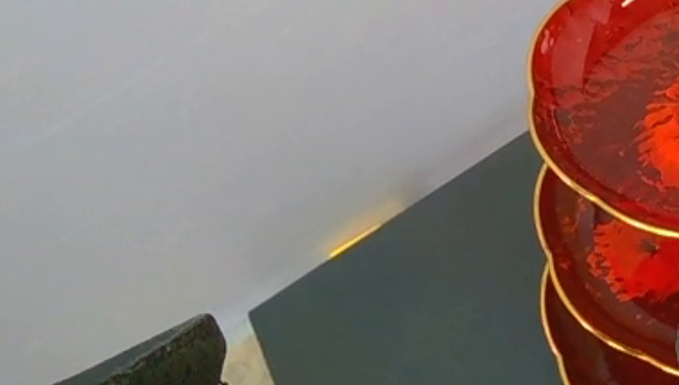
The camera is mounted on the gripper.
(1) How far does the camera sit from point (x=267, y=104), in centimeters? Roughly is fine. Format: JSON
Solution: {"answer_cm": 57}
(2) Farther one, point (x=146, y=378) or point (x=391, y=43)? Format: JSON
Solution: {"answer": "point (x=391, y=43)"}
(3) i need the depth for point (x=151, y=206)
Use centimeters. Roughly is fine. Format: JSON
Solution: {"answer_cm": 60}
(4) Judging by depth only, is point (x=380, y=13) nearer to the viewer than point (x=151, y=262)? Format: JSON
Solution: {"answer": true}
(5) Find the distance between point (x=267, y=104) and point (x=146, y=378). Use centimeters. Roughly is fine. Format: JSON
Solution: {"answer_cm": 46}
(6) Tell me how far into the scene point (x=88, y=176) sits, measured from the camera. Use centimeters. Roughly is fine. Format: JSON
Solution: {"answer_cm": 57}
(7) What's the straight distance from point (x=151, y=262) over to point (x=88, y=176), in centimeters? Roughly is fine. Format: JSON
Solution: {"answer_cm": 10}
